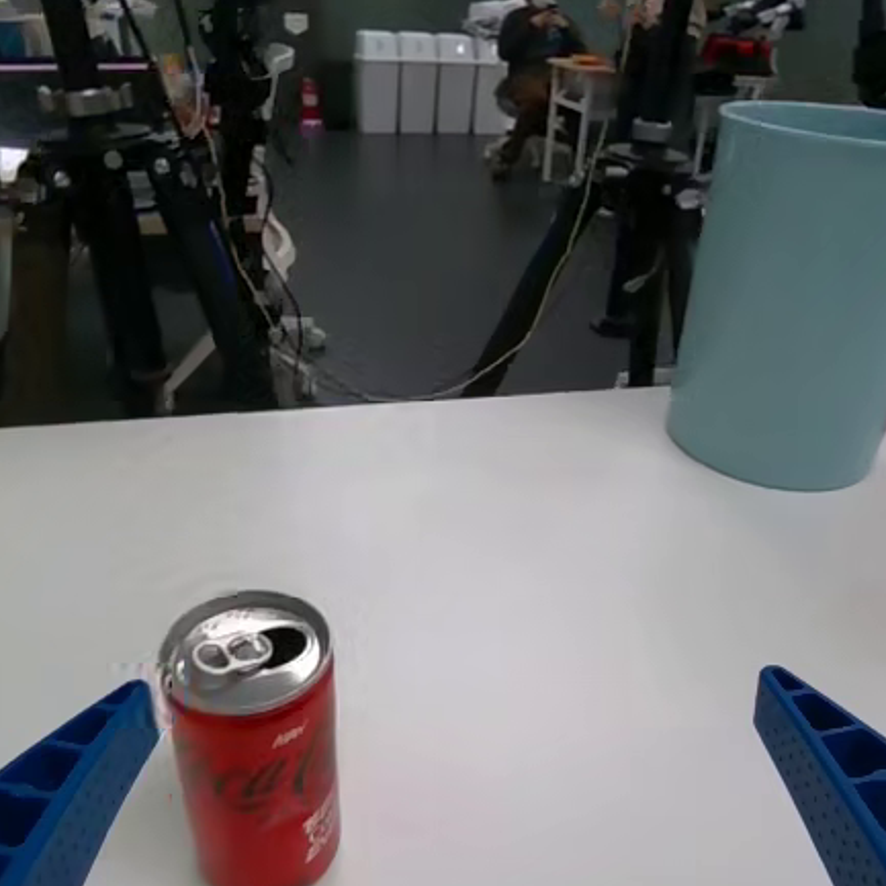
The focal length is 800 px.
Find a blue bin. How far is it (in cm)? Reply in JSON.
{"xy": [815, 293], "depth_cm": 46.9}
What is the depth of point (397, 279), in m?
3.565
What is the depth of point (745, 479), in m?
0.549
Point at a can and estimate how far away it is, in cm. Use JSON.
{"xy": [252, 747], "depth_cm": 23.4}
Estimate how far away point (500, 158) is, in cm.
541.3
